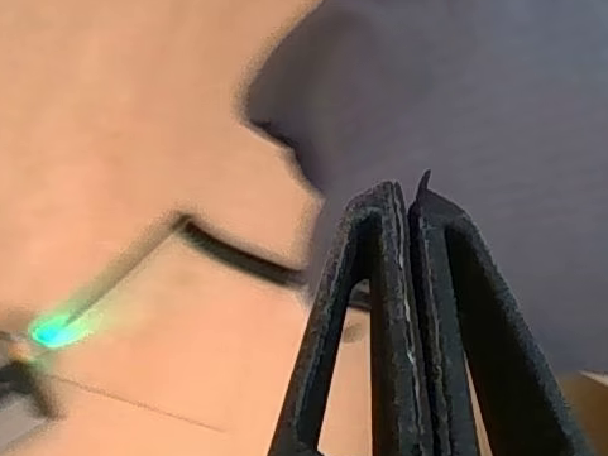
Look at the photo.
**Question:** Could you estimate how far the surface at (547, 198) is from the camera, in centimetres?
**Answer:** 32.2

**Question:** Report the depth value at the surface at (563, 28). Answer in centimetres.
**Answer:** 30.9

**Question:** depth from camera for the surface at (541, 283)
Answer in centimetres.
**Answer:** 34.1

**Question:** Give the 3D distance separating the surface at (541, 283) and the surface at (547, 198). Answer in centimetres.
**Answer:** 4.0

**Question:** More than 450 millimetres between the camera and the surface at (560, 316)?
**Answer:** No.

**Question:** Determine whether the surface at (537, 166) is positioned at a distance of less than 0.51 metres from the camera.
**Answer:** Yes.

